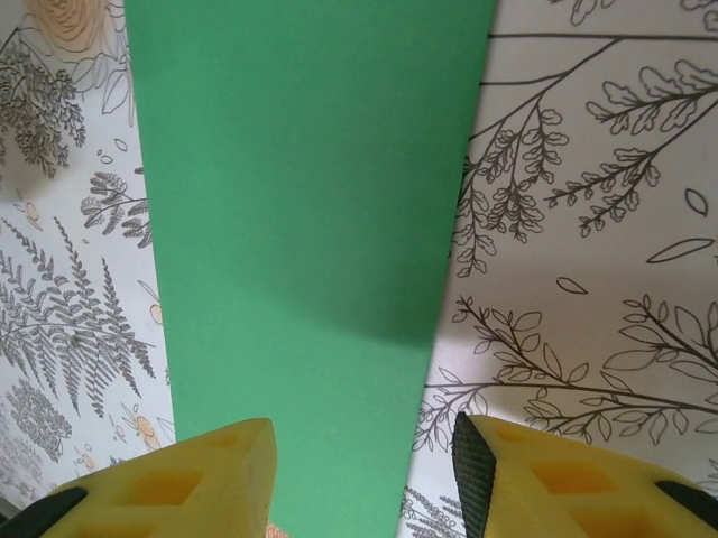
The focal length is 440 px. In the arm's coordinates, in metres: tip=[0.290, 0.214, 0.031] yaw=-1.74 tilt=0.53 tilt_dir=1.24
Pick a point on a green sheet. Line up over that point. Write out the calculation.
Green sheet: pixel (305, 123)
Going straight down, the gripper lands at: (407, 384)
Error right in the picture ~ -0.026 m
Error up in the picture ~ 0.062 m
Picture right, in the arm's axes = (cos(yaw), sin(yaw)) = (cos(-1.74), sin(-1.74)) = (-0.168, -0.986)
Picture up, in the arm's axes = (-sin(yaw), cos(yaw)) = (0.986, -0.168)
Move = error right * picture right + error up * picture up = -0.026 * (-0.168, -0.986) + 0.062 * (0.986, -0.168) = (0.066, 0.015) m
Target = tip + move = (0.290, 0.214) + (0.066, 0.015) = (0.356, 0.229) m
Length of the move = sqrt(0.066**2 + 0.015**2) = 0.068 m
Lined up before the move (within 0.02 m)? 0.068 >= 0.02, so no
